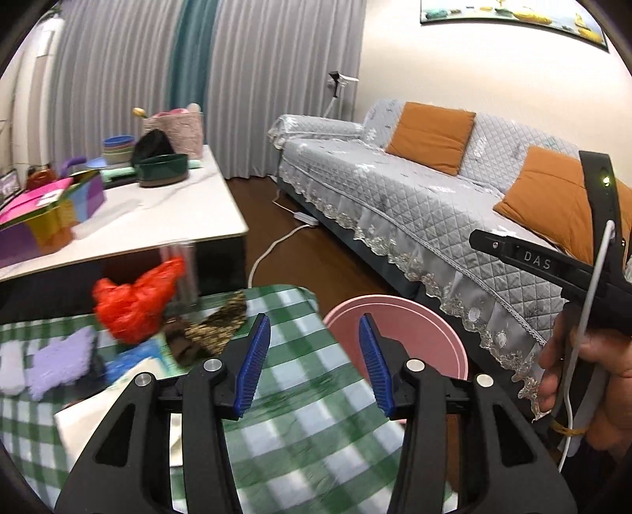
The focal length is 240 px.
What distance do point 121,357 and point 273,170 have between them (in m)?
2.186

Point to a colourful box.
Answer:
[51,218]

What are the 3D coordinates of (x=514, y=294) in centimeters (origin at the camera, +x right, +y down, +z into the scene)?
(46.0, 8.5, 42.1)

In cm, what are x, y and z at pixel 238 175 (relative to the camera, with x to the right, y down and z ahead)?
(-70.4, -75.0, 204.7)

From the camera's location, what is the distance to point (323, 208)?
1.163 meters

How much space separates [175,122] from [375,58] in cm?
198.7

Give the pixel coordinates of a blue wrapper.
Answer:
(130, 362)

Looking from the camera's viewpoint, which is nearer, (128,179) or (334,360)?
(334,360)

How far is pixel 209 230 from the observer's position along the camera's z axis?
1.004 ft

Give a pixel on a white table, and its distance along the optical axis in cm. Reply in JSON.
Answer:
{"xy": [166, 214], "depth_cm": 34.0}

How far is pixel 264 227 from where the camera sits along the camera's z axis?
1.270 meters

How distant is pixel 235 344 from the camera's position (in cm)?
9.1

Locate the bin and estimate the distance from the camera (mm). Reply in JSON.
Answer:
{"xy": [419, 340], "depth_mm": 430}

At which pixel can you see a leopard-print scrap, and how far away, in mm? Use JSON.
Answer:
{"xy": [213, 332], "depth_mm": 238}

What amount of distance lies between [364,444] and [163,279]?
0.918 ft

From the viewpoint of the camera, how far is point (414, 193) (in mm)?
672

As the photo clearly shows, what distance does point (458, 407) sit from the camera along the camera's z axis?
61 millimetres

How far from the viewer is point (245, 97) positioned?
167.4 cm

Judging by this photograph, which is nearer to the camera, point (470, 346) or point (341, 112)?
point (470, 346)

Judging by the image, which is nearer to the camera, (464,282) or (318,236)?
(464,282)

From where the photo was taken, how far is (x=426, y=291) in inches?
26.96

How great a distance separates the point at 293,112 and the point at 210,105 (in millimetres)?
756

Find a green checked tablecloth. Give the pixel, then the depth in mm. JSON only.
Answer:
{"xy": [308, 435], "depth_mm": 191}
